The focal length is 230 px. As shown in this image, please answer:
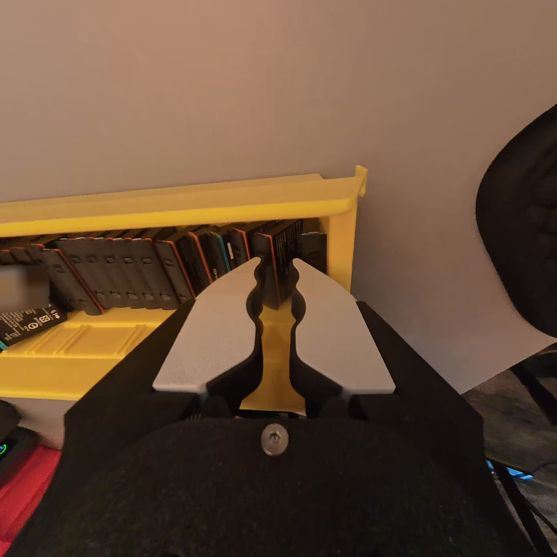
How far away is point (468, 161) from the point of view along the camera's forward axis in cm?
13.8

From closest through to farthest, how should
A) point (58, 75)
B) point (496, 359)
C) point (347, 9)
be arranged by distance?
point (347, 9)
point (58, 75)
point (496, 359)

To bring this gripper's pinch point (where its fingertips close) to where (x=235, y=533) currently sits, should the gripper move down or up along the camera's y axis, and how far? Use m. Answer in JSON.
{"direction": "down", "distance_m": 0.051}

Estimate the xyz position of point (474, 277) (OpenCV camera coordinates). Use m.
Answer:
(0.150, -0.001, 0.179)

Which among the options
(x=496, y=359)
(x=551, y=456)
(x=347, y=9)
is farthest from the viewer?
(x=551, y=456)

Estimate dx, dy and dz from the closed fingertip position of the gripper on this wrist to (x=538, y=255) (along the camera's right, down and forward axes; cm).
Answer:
(16.3, -0.5, 0.2)

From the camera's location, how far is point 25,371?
152 mm

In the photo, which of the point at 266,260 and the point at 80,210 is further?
the point at 266,260

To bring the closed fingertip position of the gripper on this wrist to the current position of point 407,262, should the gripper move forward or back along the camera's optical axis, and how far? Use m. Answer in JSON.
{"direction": "forward", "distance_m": 0.035}

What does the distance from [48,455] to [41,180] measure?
0.394m

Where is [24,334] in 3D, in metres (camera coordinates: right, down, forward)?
(-0.181, 0.040, 0.166)

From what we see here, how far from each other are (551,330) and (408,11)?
0.235 metres

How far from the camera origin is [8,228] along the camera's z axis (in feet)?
0.251

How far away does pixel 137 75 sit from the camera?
0.131m

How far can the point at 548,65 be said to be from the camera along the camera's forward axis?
0.112m

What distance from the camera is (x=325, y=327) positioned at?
0.271 feet

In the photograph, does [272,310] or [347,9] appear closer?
[347,9]

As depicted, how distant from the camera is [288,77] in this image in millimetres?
125

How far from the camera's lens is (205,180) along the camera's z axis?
16.0cm

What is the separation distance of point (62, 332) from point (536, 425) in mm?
2339

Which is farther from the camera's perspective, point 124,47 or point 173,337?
point 124,47

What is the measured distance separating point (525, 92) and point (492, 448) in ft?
7.937

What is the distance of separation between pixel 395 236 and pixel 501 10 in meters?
0.111

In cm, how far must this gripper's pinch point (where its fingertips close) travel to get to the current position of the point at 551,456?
270.2

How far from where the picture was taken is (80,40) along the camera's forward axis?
0.410ft

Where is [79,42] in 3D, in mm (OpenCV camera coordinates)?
(-107, -127, 126)

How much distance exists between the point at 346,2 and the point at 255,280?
0.135 meters
